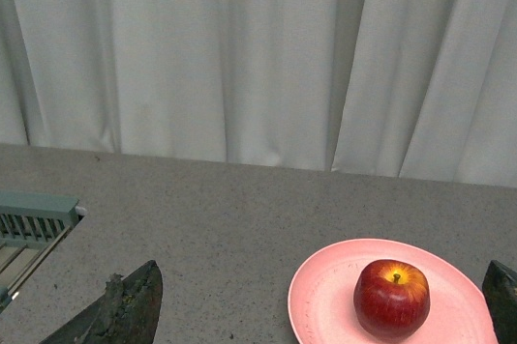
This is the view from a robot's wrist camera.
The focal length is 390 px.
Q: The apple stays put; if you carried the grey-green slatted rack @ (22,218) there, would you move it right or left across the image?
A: right
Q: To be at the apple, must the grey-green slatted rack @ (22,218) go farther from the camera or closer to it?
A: closer
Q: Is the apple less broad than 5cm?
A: no
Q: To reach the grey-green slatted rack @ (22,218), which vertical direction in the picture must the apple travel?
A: up
